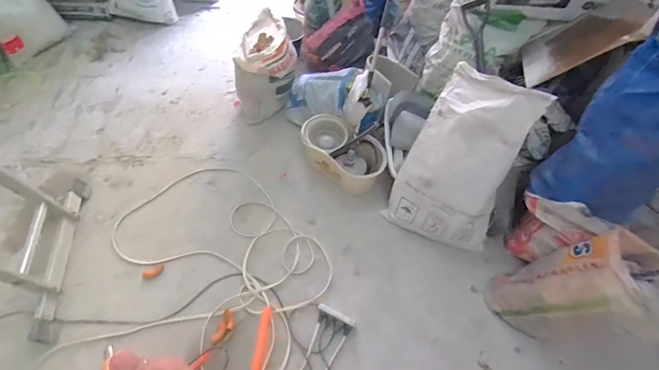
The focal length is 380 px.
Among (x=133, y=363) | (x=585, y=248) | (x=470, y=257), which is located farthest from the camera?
(x=470, y=257)

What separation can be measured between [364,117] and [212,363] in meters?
1.30

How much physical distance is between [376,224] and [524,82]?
91.8cm

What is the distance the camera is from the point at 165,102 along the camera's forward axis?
2386 mm

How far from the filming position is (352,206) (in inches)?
72.42

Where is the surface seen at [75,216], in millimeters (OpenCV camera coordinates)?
(-1181, 148, 1742)

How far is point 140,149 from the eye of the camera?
210.1 centimetres

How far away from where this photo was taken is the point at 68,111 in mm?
2396

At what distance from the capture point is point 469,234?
5.629 feet

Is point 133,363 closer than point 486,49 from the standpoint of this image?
Yes

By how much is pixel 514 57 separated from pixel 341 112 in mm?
930

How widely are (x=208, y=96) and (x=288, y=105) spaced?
0.59 m

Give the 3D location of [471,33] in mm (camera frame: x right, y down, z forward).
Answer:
(674, -720, 1779)

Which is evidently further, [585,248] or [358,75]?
[358,75]

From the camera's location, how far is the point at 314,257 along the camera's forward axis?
66.97 inches

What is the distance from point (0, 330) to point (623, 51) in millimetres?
2624

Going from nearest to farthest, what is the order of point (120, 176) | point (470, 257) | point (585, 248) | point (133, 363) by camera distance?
point (133, 363) → point (585, 248) → point (470, 257) → point (120, 176)

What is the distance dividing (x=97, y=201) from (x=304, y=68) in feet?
5.18

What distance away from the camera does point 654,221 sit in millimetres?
1975

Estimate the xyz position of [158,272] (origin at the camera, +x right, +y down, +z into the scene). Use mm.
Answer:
(-759, 387, 1661)

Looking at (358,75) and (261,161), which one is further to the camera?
(261,161)

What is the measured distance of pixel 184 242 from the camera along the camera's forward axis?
5.604 ft

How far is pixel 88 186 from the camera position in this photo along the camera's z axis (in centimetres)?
187.5
